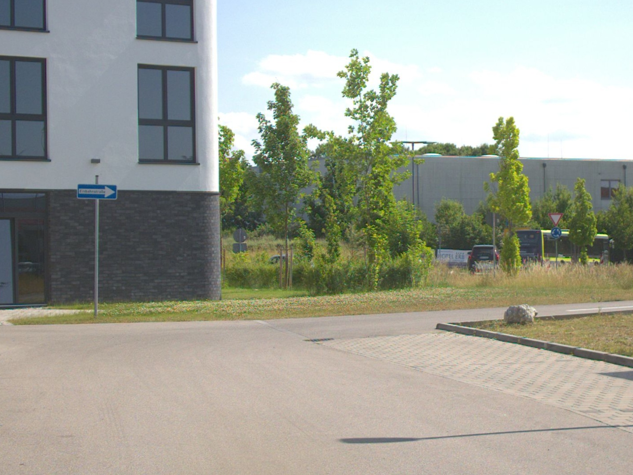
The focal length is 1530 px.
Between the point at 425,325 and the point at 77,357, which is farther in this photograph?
the point at 425,325

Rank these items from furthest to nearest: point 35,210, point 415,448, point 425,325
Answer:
point 35,210
point 425,325
point 415,448

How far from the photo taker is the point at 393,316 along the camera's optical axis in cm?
3085

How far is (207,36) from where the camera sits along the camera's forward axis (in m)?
40.4

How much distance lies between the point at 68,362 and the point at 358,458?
980cm

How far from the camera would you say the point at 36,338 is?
994 inches

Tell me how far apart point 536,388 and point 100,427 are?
592cm

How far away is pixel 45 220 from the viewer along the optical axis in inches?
1513

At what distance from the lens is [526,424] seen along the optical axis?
1324 cm

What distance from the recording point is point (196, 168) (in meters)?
40.0

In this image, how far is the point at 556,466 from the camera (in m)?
10.7

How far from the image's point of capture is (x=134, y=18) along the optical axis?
39230 mm

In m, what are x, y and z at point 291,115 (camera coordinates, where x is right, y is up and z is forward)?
(-0.80, 3.97, 50.04)

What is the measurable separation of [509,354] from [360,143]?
22315 millimetres

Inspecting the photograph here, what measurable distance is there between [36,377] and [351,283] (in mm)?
24015

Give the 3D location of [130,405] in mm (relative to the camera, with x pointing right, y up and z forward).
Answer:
(-1779, -1593, 14648)

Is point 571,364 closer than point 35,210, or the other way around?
point 571,364

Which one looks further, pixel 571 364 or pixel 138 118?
pixel 138 118

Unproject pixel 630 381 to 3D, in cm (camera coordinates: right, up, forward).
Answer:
(363, -165, 1763)

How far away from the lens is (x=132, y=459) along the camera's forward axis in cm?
1088

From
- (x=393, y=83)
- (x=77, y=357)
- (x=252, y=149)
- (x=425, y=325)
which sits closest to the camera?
(x=77, y=357)

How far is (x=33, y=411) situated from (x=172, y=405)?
1.35 m

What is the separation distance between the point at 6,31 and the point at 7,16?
2.22 feet
